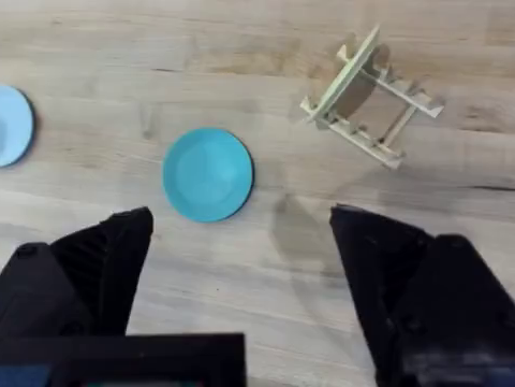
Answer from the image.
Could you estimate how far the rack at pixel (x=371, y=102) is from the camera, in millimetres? 440
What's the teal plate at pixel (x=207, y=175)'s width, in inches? 4.6
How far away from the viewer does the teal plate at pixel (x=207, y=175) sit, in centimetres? 48.0
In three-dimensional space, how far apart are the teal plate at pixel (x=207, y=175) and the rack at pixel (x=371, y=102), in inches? 8.2
